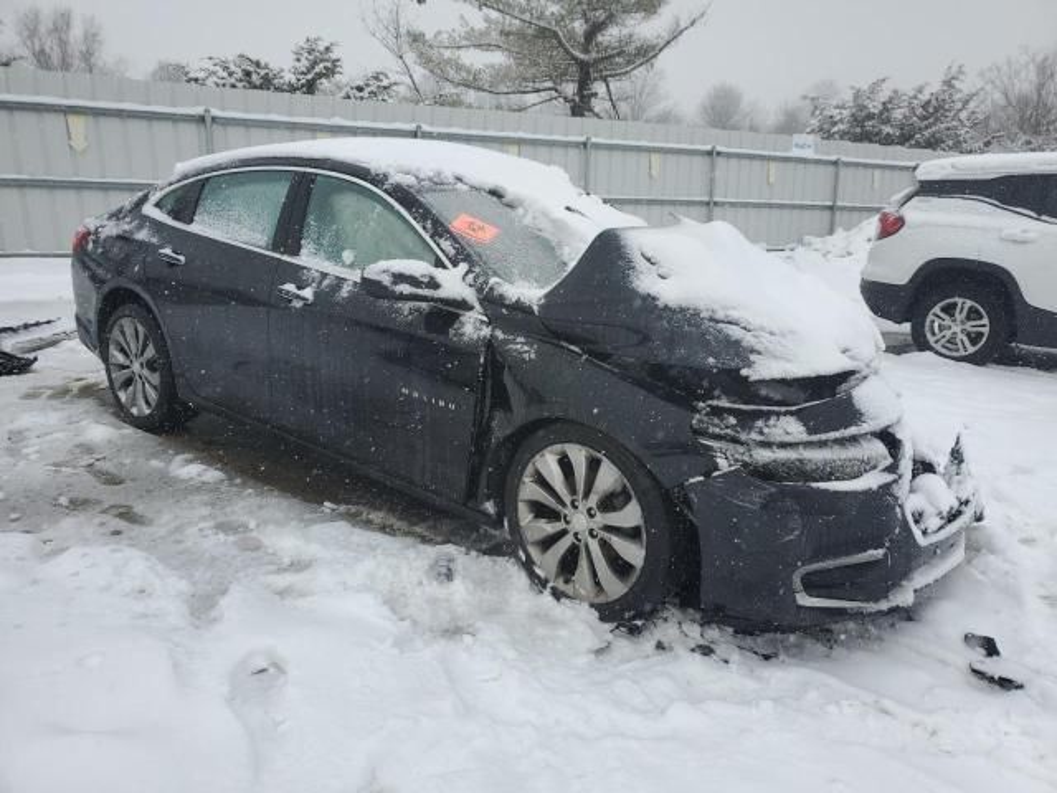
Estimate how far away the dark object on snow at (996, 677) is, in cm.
255.9
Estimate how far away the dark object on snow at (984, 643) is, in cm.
275.4
